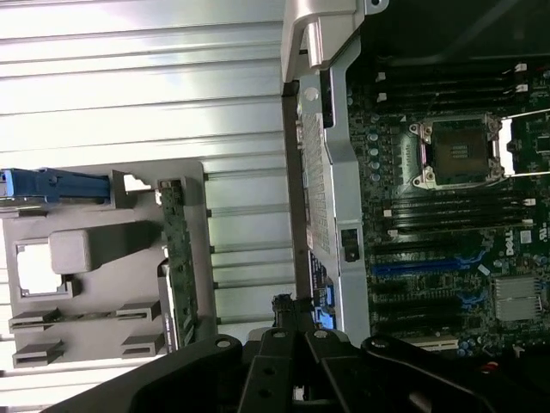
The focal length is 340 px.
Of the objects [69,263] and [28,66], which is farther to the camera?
[28,66]

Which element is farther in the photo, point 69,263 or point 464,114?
point 464,114

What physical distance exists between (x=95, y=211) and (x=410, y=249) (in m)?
0.326

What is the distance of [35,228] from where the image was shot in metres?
0.359

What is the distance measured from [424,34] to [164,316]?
1.064ft

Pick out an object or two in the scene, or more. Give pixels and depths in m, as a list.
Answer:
- gpu (177, 259): 0.302 m
- open processor socket (455, 148): 0.349 m
- holder (94, 233): 0.233 m

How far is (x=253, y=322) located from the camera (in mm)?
373

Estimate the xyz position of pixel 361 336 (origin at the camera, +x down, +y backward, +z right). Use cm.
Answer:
(7.6, -20.4, 5.3)

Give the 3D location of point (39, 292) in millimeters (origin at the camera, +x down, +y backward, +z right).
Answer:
(86, -349, -244)

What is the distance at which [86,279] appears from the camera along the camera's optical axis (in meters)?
0.362

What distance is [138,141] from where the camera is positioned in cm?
36.6

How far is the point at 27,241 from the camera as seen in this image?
1.142 ft

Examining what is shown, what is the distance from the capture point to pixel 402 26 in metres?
0.256

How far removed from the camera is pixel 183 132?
36.5cm

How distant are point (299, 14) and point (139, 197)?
0.248 meters

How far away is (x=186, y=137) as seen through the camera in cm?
36.5

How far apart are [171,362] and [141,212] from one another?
29.8 centimetres

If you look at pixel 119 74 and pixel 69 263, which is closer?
pixel 69 263
